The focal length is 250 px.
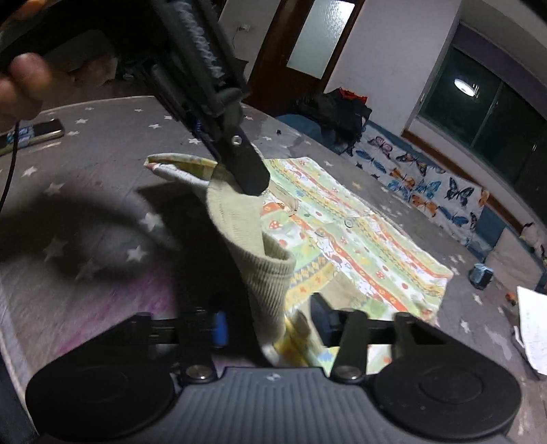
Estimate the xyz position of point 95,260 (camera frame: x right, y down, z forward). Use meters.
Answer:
(-0.138, 0.018, 0.162)

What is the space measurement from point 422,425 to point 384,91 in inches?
90.38

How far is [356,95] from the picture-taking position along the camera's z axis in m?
1.71

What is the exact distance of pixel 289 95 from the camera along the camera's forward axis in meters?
2.35

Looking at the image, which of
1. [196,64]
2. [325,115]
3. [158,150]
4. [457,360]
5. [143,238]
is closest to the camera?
[457,360]

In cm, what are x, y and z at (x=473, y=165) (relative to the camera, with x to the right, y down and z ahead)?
(194.9, -69.7, 183.9)

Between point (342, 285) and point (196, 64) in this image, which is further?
point (342, 285)

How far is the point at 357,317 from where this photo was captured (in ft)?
0.29

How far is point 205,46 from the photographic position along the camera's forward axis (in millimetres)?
72

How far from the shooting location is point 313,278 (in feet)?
0.72

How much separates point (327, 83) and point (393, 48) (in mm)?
710

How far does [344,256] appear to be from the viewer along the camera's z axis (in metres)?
0.28

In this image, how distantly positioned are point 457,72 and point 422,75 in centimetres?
84.5

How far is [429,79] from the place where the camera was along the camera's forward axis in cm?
156.6

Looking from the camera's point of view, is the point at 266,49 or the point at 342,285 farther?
the point at 266,49

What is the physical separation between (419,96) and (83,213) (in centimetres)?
226.7

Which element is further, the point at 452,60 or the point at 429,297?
the point at 452,60

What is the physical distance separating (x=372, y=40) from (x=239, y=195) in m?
2.36

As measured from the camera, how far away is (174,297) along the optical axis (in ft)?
0.55

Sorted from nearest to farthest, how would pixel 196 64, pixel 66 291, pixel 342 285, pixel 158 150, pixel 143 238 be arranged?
pixel 196 64 → pixel 66 291 → pixel 143 238 → pixel 342 285 → pixel 158 150

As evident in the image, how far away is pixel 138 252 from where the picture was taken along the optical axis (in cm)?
18.5

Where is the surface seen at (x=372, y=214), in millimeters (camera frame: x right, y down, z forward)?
(163, -37, 397)

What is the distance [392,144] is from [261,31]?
1.86 m
